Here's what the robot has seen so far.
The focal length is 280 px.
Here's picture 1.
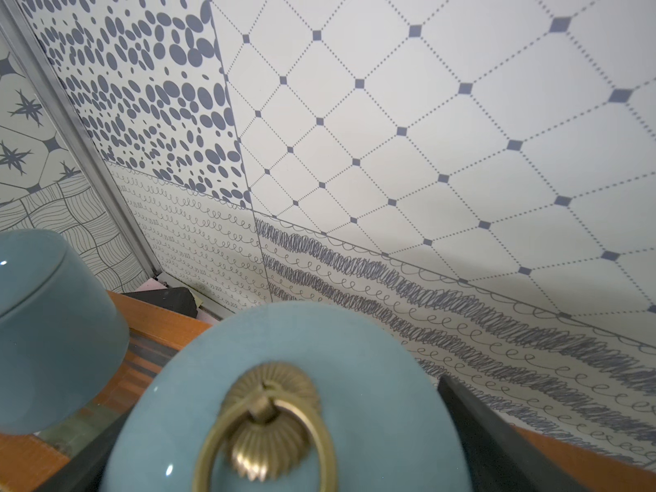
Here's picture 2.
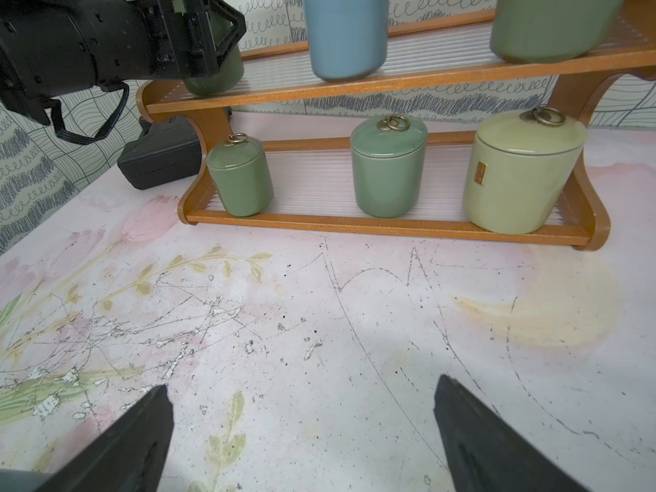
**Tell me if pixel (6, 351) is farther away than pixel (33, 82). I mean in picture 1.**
nope

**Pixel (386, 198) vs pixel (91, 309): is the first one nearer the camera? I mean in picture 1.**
nope

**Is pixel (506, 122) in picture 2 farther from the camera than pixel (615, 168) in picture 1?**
yep

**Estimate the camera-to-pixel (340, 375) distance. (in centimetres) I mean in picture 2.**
25.8

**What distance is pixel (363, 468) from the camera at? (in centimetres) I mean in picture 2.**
21.6

